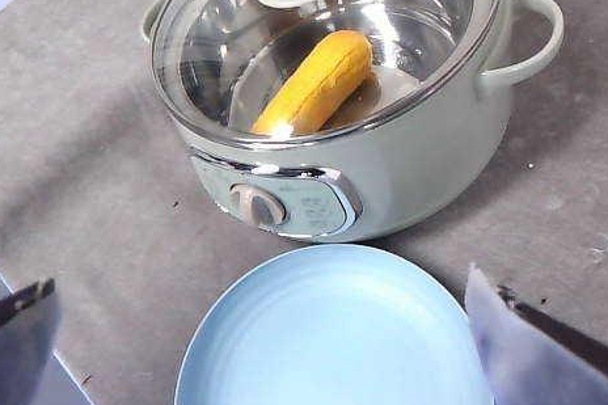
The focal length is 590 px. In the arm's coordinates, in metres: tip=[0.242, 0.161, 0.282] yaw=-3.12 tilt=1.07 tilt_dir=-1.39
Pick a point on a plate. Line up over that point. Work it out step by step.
Plate: at (337, 366)
Spot straight below the gripper: below the picture
Offset right in the picture ~ -0.025 m
Offset up in the picture ~ 0.087 m
Picture right, in the arm's axes = (cos(yaw), sin(yaw)) = (cos(-3.12), sin(-3.12)) = (-1.000, -0.022)
Picture up, in the arm's axes = (-sin(yaw), cos(yaw)) = (0.022, -1.000)
Move = offset right * picture right + offset up * picture up = -0.025 * (-1.000, -0.022) + 0.087 * (0.022, -1.000) = (0.027, -0.086) m
Target = tip + move = (0.242, 0.161) + (0.027, -0.086) = (0.269, 0.075) m
Distance to move = sqrt(0.027**2 + (-0.086)**2) = 0.090 m
Already lined up (within 0.02 m)? 0.090 >= 0.02, so no
